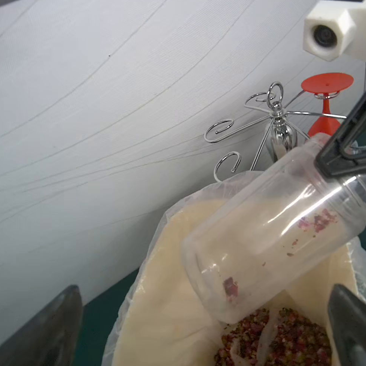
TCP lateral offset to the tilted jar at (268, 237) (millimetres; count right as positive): 41
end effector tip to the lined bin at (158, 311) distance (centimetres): 21.2
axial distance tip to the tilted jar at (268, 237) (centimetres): 6.1
